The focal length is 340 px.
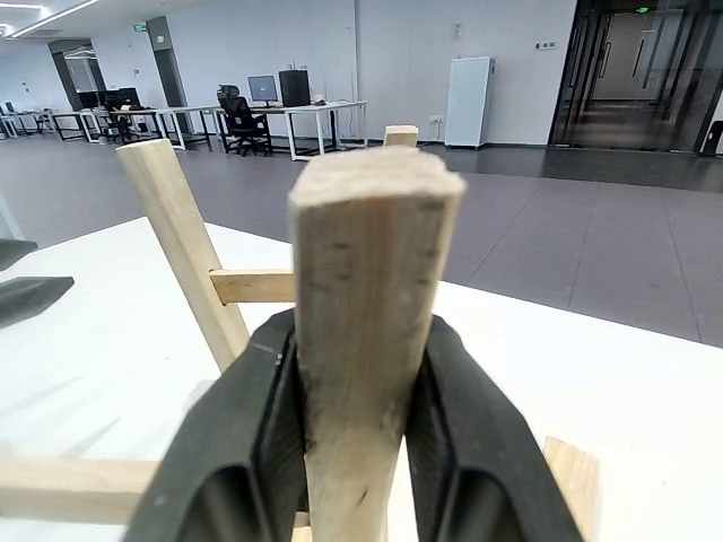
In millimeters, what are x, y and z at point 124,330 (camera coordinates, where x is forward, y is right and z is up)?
(399, -273, -46)

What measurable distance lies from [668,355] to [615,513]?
0.615 ft

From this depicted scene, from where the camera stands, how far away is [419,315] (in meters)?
0.062

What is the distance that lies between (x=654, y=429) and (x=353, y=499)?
0.284 m

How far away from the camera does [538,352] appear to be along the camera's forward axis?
13.02 inches

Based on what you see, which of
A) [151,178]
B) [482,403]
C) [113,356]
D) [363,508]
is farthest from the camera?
[113,356]

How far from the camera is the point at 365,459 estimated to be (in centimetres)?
8.0

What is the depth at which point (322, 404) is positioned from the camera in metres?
0.071

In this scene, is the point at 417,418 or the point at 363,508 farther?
the point at 363,508

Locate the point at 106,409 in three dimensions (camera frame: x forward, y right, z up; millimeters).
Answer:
(299, -221, -103)

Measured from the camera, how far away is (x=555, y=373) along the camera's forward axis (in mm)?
309

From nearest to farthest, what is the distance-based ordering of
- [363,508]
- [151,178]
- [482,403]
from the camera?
1. [482,403]
2. [363,508]
3. [151,178]

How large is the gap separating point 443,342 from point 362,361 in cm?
1.9

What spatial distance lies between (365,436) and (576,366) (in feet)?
1.023

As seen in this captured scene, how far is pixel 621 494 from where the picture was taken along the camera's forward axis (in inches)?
8.62

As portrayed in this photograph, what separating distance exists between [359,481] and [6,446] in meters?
0.351

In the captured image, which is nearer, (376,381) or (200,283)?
(376,381)

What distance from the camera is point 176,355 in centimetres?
35.6

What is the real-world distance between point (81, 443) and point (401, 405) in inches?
12.58

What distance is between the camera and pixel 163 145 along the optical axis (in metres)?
0.161

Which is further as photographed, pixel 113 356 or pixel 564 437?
pixel 113 356

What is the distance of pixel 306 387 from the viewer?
0.225 feet

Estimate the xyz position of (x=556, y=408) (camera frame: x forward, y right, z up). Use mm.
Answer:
(278, 159, -95)
